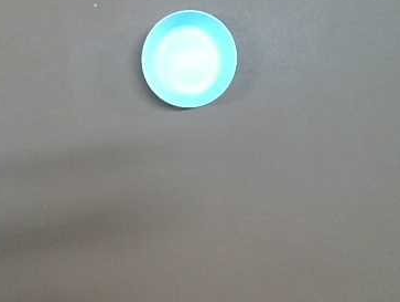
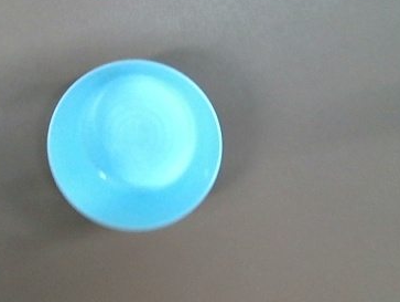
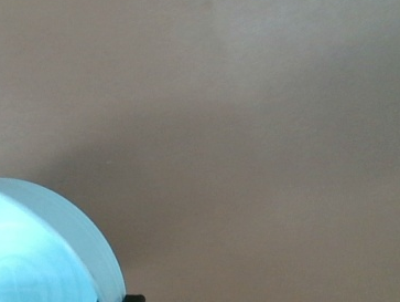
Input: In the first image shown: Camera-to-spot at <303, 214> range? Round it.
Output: 63 centimeters
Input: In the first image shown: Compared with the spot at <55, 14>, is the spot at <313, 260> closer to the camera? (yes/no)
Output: No
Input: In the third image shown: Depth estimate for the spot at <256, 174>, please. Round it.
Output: 42 centimeters
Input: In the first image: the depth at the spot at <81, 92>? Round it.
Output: 57 centimeters
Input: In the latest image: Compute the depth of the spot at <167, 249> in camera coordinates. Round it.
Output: 43 centimeters
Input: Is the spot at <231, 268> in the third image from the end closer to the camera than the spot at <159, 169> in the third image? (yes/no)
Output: No
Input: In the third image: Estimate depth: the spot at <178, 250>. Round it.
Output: 43 centimeters
